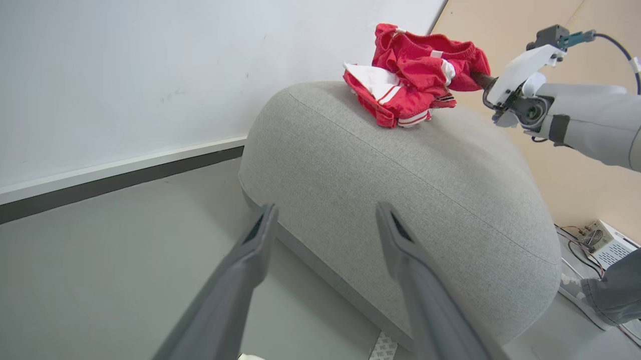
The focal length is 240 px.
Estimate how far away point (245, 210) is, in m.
0.62
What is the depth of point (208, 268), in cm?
46.9
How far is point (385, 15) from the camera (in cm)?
97.4
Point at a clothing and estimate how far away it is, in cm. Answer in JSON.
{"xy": [410, 80], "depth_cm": 41.0}
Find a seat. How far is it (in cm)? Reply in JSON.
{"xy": [400, 190], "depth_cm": 34.7}
